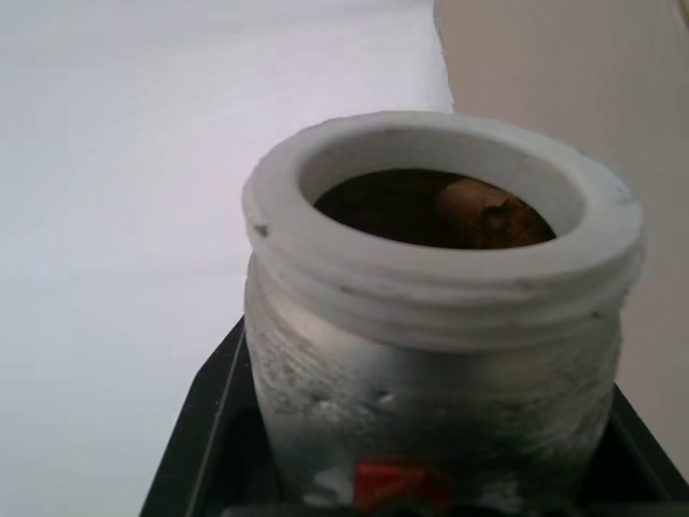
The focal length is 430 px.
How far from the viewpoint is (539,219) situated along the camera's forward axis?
62 millimetres

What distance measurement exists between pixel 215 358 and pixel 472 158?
5.1cm

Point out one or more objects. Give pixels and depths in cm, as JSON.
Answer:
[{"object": "jar", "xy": [431, 323], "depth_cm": 5.5}]

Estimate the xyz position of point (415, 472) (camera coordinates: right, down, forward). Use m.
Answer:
(0.010, 0.029, 0.058)

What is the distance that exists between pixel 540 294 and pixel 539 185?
16 millimetres

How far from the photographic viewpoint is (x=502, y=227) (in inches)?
2.55

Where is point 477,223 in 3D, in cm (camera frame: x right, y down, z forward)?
(2.1, -0.6, 6.6)

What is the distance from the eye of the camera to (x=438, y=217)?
0.226 feet

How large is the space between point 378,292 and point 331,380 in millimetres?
14

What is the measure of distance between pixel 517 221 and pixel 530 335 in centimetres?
1.7

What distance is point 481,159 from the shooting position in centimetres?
6.3

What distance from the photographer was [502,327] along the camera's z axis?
5.6cm

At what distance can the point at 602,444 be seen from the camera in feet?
0.210

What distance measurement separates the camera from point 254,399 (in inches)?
2.43

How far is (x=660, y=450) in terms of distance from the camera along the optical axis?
0.061 m
